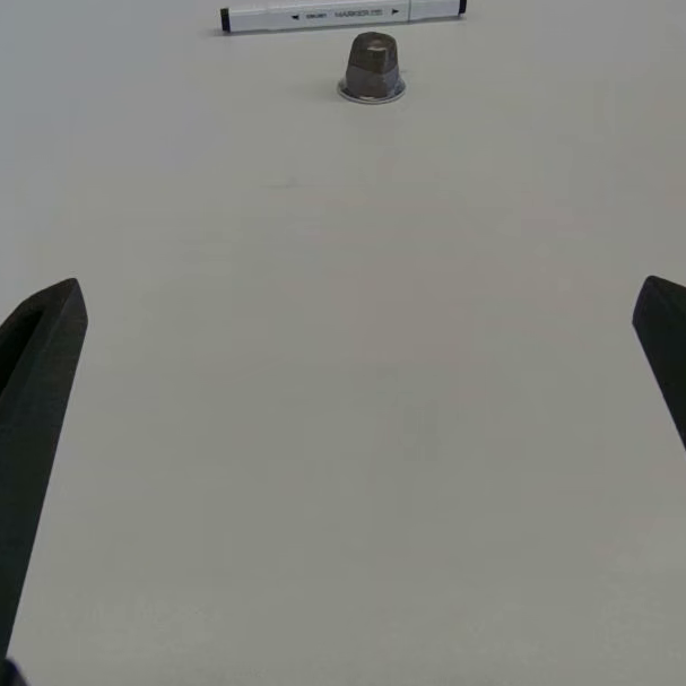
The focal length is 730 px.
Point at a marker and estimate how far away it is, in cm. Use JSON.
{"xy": [411, 6], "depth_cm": 46.0}
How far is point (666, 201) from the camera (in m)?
0.31
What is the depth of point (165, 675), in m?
0.17
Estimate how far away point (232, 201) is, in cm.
32.1
